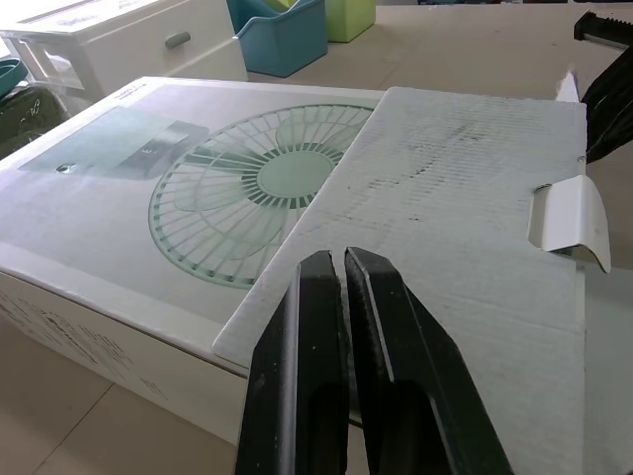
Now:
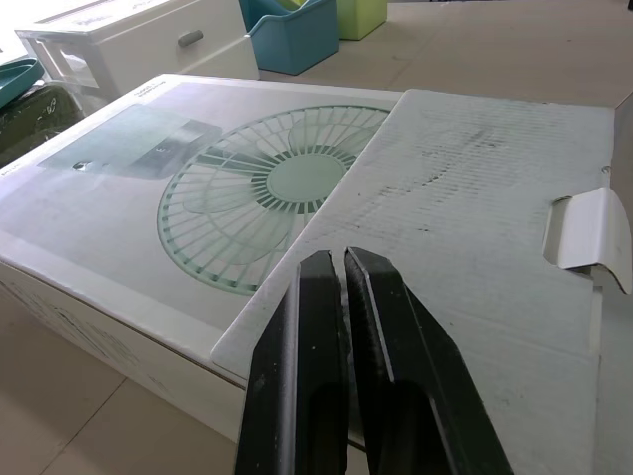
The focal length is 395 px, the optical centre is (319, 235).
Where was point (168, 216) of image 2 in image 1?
[159, 215]
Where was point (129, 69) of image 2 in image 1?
[115, 70]
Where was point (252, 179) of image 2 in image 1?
[242, 177]
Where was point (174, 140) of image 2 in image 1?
[160, 141]
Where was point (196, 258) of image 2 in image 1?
[191, 255]
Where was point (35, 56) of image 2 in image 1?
[18, 56]
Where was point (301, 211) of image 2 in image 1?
[293, 206]
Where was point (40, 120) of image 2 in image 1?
[23, 122]
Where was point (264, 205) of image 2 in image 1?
[256, 201]
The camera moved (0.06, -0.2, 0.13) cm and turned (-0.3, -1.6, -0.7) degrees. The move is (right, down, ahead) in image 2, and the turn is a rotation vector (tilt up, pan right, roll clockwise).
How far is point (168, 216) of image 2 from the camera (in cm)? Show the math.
Same point in image 1: (159, 215)
Lens distortion: small
With the camera's turn undone = (159, 215) rotated by (0.3, 1.6, 0.7) degrees = (172, 211)
Parallax in y = 211 - 216 = -5 px, too small to triangulate
Estimated depth ~ 13.8 cm
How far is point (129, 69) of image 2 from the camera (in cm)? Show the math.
Same point in image 1: (115, 70)
Lens distortion: small
With the camera's turn undone = (115, 70) rotated by (0.3, 1.6, 0.7) degrees = (130, 67)
Parallax in y = 67 - 69 = -2 px, too small to triangulate
Estimated depth ~ 32.4 cm
